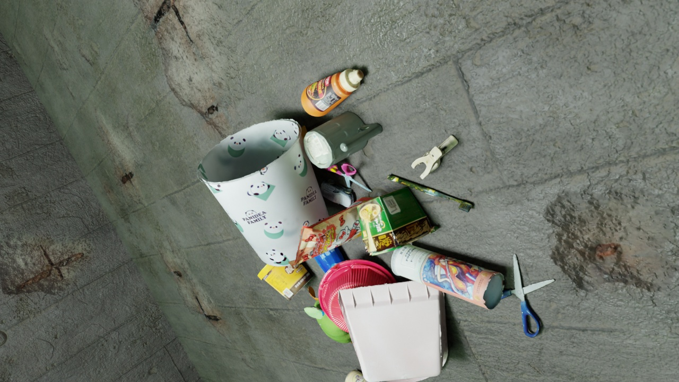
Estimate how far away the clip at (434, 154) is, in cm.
85.3
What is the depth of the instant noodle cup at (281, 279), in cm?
135.8
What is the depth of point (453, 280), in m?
0.898
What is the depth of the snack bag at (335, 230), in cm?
100.5
